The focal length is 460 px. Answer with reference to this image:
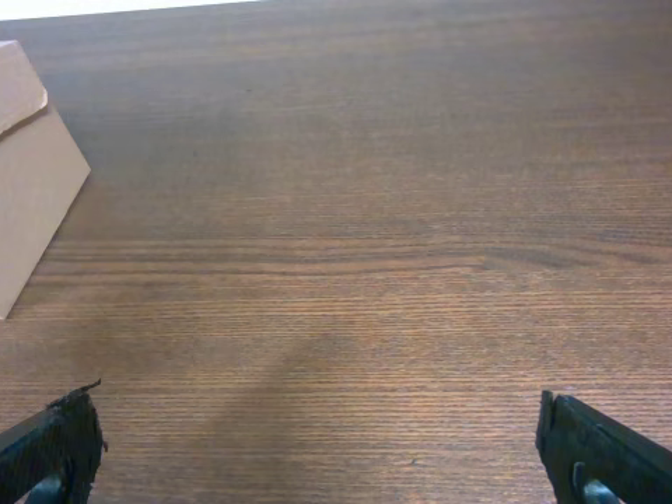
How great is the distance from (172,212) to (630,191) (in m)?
0.308

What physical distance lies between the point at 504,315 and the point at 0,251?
0.937 ft

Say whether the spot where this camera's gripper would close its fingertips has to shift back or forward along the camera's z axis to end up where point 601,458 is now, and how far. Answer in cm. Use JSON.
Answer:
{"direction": "back", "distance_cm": 1.9}

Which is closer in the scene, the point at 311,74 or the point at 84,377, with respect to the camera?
the point at 84,377

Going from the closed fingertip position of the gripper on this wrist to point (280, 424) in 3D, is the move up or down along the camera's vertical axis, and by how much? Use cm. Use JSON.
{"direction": "down", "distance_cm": 4.7}

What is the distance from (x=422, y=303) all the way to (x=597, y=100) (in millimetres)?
255

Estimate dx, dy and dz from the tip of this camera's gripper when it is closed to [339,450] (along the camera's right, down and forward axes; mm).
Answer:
(4, 55, 110)

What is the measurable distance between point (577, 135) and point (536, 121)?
3.1 cm

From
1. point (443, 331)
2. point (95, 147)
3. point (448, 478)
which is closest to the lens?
point (448, 478)

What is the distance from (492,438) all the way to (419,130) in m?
0.234

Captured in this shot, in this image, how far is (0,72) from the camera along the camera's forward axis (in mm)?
248

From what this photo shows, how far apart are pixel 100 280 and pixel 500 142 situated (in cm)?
29.4

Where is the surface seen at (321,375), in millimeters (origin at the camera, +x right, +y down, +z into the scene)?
(-7, 62, 228)

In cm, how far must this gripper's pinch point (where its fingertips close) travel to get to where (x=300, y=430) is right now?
12.7

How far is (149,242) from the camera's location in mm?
293

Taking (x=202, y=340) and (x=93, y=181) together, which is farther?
(x=93, y=181)

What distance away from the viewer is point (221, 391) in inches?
8.88

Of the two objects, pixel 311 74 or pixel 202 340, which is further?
pixel 311 74

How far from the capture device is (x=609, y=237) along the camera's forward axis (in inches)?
10.97

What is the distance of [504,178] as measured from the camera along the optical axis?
31.7 centimetres

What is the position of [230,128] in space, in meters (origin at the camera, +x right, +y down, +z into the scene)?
(-0.087, -0.102, 0.373)

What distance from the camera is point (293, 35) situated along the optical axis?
47.6 cm

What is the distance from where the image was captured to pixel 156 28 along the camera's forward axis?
1.668 feet

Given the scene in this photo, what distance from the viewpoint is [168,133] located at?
1.217 ft

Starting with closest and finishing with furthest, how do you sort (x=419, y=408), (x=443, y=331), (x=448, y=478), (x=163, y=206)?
1. (x=448, y=478)
2. (x=419, y=408)
3. (x=443, y=331)
4. (x=163, y=206)

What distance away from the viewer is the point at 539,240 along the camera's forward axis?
0.917 feet

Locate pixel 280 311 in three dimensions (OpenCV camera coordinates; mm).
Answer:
(-31, 33, 254)
